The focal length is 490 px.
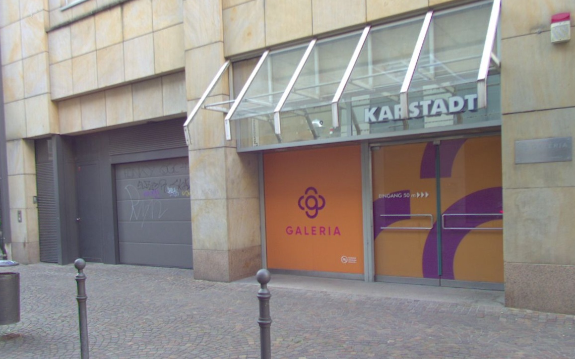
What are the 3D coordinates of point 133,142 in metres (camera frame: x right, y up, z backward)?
(-3.41, 0.81, -10.76)

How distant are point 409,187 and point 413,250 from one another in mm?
975

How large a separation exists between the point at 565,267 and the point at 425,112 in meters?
2.54

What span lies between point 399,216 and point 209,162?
3.37m

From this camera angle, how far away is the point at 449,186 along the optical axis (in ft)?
25.3

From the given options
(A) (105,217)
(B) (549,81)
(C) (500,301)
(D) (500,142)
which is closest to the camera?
(B) (549,81)

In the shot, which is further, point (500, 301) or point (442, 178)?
point (442, 178)

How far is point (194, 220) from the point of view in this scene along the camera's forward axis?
8.96 m

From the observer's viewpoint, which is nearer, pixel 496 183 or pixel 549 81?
pixel 549 81

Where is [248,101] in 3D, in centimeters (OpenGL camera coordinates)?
(-68, 129, -858)

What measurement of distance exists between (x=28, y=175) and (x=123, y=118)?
12.0ft

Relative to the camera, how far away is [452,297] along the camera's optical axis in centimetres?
743

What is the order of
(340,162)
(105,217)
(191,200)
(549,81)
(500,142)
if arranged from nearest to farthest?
1. (549,81)
2. (500,142)
3. (340,162)
4. (191,200)
5. (105,217)

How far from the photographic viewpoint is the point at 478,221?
7533mm

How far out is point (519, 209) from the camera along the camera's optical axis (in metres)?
6.26

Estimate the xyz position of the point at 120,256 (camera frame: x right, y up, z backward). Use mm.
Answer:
(-3888, -1726, -11168)

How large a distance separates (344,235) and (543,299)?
327cm

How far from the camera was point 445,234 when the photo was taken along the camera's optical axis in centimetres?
770

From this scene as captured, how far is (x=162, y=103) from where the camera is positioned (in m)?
9.74

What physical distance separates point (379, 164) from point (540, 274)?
297 cm

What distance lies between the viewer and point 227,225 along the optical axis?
28.1 feet

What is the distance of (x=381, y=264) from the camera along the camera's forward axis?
822cm
